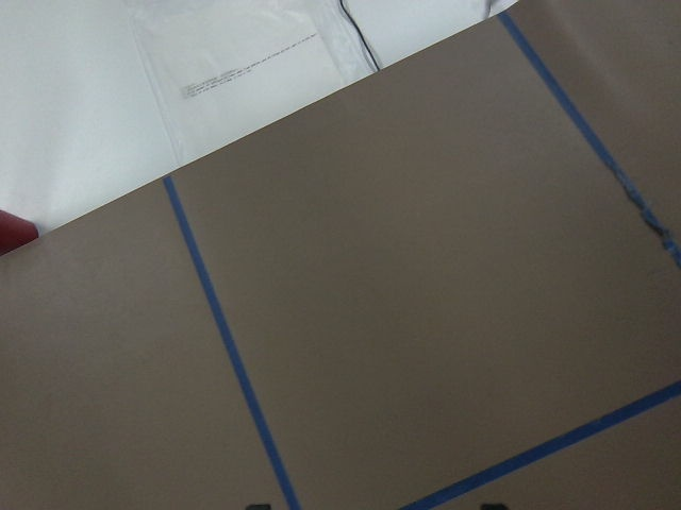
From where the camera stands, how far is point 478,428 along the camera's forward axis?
42.7 centimetres

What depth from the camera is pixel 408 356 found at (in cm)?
45.0

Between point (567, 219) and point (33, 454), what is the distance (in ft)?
1.838

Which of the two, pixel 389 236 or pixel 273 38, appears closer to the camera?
pixel 389 236

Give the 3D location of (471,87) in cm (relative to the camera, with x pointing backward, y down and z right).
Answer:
(-50.4, -17.4, 13.3)

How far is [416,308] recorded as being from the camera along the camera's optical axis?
18.08 inches

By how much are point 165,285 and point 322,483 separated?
0.246m

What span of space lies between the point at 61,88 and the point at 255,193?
373 millimetres

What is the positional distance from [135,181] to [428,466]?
46.8cm

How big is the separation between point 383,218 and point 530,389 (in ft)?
0.668

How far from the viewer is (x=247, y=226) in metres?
0.505

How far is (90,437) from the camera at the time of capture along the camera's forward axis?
18.81 inches

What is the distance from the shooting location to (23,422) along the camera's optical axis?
49.2cm

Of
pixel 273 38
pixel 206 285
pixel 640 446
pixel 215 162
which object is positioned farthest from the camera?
pixel 273 38

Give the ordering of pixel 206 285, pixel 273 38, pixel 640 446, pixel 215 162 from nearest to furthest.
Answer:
pixel 640 446 → pixel 206 285 → pixel 215 162 → pixel 273 38

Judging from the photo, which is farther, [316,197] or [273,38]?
[273,38]

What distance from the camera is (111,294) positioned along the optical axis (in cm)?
51.0

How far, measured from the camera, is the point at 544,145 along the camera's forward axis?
1.568ft

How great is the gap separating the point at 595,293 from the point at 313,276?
0.256 m

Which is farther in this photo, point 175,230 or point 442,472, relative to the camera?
point 175,230

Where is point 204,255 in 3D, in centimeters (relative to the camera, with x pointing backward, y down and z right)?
(-50.5, -0.2, -13.9)

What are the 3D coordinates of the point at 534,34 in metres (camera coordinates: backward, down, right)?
(-0.507, -0.230, 0.199)

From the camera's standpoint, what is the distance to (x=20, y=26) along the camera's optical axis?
713 mm
